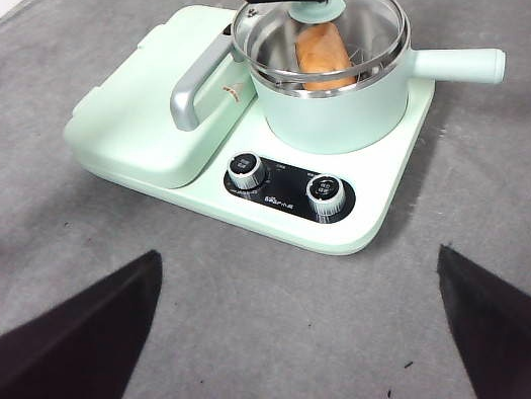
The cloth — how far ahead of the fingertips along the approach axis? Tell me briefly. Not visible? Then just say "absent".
absent
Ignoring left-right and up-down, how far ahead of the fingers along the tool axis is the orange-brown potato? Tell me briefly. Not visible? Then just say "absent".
That'd be 12 inches.
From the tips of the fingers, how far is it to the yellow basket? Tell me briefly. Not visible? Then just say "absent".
absent
